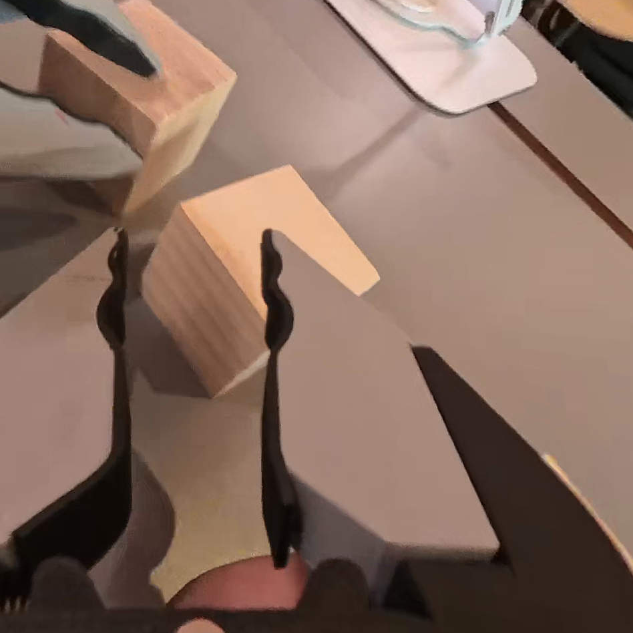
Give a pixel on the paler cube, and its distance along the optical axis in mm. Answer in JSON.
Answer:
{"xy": [201, 310], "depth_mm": 168}

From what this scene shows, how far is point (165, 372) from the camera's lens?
18.1cm

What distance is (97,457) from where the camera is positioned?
6.9 centimetres

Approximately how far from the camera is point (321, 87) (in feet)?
1.040

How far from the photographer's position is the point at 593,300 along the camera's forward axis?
0.348 metres

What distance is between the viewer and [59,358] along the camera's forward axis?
3.26 inches

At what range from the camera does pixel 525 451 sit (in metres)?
0.084
